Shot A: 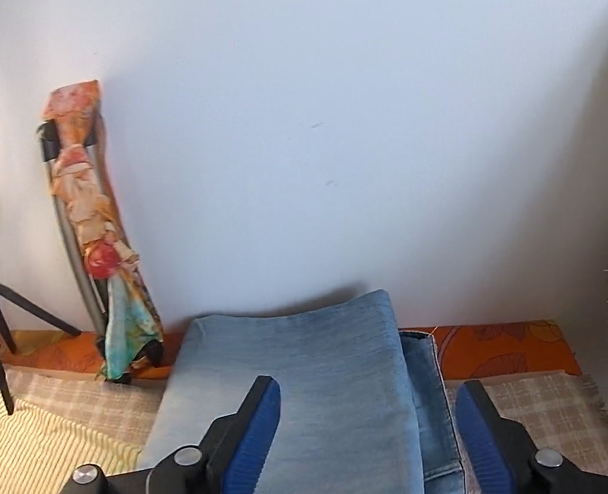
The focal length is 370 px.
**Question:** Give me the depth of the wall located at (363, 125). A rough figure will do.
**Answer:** approximately 0.29 m

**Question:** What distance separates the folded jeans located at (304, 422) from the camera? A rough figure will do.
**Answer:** approximately 0.27 m

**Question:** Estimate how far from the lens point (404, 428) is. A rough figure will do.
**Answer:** approximately 0.23 m

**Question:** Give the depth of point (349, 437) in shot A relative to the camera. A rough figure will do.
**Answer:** approximately 0.24 m

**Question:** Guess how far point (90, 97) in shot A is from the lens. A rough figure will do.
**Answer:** approximately 0.28 m

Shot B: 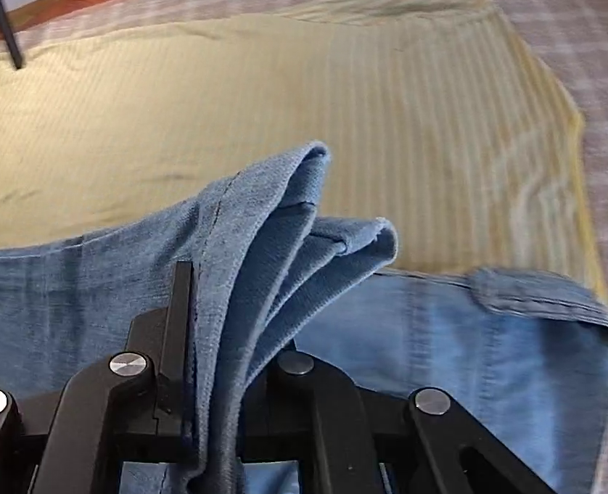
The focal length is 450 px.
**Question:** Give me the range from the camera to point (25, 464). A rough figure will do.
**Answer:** approximately 0.06 m

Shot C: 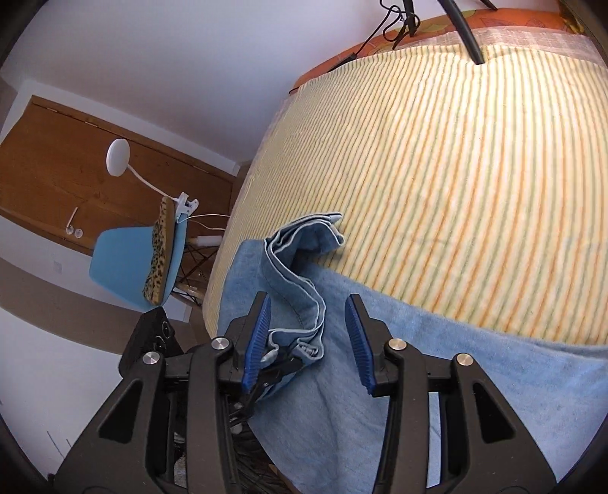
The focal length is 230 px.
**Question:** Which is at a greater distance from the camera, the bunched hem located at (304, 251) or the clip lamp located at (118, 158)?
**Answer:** the clip lamp

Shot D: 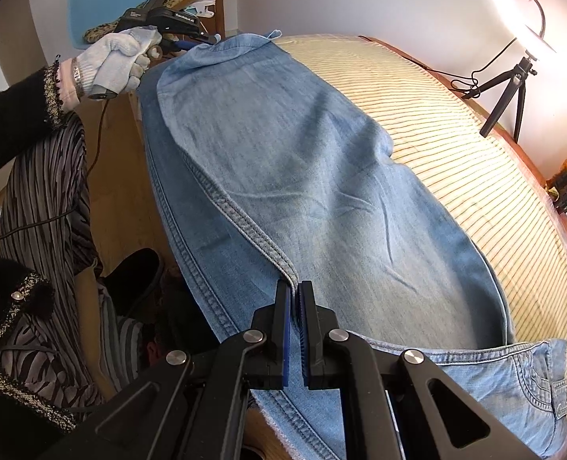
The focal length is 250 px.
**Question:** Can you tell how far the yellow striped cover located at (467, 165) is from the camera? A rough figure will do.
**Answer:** approximately 0.25 m

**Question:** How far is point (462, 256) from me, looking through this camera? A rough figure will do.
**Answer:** approximately 0.19 m

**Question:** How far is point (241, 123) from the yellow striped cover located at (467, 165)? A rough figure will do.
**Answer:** approximately 0.30 m

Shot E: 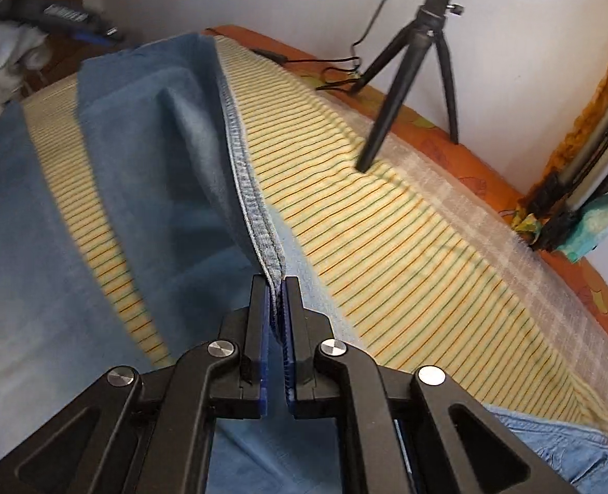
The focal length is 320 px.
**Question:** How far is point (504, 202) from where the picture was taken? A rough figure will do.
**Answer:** approximately 0.32 m

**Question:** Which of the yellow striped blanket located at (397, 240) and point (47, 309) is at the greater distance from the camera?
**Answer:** the yellow striped blanket located at (397, 240)

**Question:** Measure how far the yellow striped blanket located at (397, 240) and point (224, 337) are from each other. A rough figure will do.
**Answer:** approximately 0.20 m

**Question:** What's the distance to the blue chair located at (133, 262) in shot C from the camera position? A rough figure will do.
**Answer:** approximately 0.82 m

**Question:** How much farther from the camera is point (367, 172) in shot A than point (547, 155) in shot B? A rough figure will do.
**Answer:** 0.05 m

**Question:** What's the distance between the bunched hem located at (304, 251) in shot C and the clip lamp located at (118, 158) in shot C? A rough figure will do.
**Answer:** approximately 0.55 m

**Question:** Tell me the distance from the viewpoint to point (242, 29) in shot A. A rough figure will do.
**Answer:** approximately 0.26 m

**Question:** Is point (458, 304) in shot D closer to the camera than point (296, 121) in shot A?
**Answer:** yes

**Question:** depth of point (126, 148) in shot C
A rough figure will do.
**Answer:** approximately 0.45 m

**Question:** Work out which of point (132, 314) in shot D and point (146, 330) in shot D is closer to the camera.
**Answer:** point (146, 330) in shot D

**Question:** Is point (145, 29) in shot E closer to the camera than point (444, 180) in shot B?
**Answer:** no

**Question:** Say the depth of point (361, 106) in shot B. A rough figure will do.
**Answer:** approximately 0.30 m

